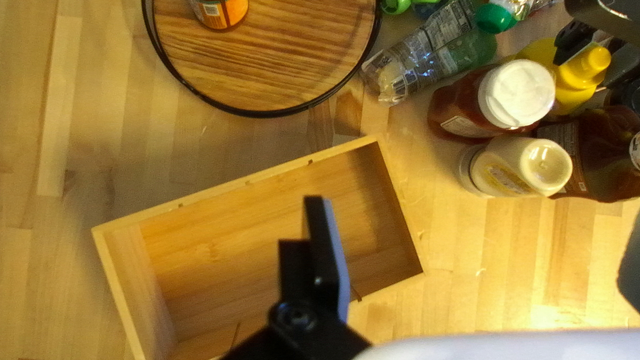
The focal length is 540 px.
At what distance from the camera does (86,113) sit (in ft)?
1.824

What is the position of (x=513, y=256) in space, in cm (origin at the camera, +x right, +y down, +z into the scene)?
(20.1, 8.1, 59.0)

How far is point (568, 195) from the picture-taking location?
1.774ft

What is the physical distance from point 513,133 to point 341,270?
41.5 centimetres

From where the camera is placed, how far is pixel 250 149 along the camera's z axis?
0.570 m

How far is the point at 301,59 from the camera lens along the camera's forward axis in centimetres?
55.1

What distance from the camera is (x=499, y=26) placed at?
53.6cm

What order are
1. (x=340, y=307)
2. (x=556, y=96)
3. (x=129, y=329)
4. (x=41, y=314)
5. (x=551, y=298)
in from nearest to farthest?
(x=340, y=307) < (x=129, y=329) < (x=556, y=96) < (x=41, y=314) < (x=551, y=298)

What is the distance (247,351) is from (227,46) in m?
0.480

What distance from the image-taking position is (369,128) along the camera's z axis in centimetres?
58.1

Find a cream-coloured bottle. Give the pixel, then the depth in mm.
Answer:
(519,167), 455 mm

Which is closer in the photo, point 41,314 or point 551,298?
point 41,314

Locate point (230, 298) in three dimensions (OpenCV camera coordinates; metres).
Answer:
(-0.094, 0.124, 0.555)

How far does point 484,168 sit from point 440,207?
83 millimetres

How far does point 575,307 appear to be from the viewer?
0.595 metres

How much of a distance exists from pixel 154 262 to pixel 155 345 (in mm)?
104

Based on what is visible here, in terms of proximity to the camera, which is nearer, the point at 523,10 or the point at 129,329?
the point at 129,329

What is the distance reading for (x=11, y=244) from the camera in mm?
547
